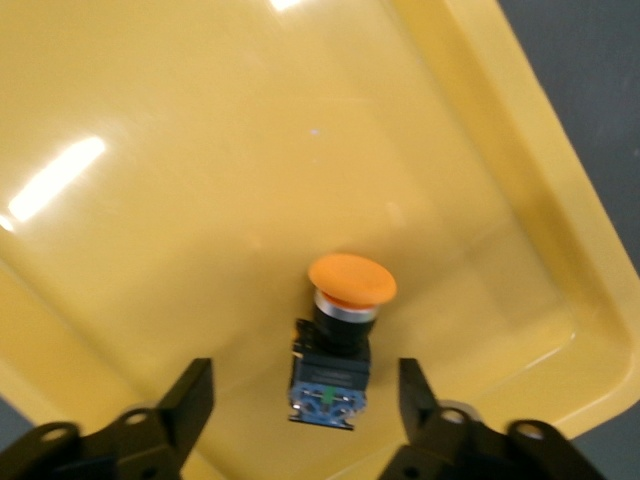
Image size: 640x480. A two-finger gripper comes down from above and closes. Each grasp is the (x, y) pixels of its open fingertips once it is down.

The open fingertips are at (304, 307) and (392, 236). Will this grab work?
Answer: No

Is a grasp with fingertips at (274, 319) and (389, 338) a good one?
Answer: Yes

